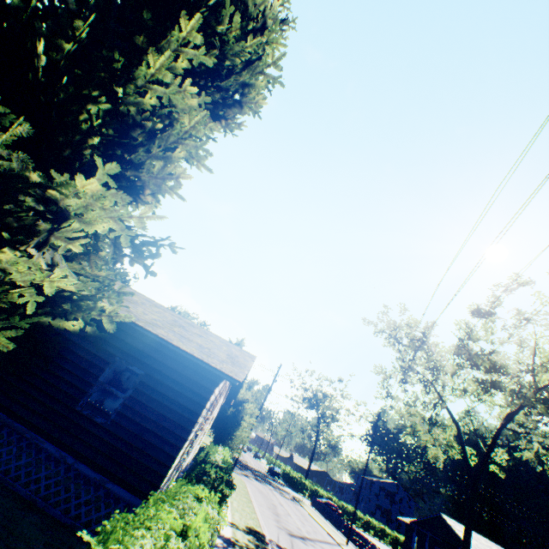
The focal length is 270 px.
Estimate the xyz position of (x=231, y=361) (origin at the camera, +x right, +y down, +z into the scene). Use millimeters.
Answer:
(-1460, 2934, 9250)

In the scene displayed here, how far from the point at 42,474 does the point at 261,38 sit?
1604 cm

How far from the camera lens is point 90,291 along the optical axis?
650cm

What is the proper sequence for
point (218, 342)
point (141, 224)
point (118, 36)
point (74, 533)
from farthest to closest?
point (218, 342) → point (118, 36) → point (74, 533) → point (141, 224)

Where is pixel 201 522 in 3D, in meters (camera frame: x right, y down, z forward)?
(-1.20, 4.07, 4.50)

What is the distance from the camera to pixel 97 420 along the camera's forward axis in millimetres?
7496

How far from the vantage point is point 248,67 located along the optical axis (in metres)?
9.90

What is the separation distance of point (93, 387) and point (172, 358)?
2222 mm

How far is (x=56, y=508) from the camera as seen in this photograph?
6.93 meters

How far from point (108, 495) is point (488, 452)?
26339mm

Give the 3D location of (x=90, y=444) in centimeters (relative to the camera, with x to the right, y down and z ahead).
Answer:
(-485, 449, 724)

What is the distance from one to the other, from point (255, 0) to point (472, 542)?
47578mm

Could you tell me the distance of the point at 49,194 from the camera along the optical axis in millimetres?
6215

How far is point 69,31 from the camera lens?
6.27 meters

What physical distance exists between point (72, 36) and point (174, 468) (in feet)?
39.1

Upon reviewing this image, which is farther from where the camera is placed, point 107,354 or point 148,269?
point 107,354

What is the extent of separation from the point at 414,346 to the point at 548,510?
61.6 m

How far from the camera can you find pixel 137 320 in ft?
26.2

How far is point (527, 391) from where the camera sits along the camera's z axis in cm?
2039

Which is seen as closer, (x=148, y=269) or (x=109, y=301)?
(x=109, y=301)

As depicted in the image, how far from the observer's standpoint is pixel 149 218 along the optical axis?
602 cm

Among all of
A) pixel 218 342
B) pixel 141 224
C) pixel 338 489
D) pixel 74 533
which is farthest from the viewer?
pixel 338 489
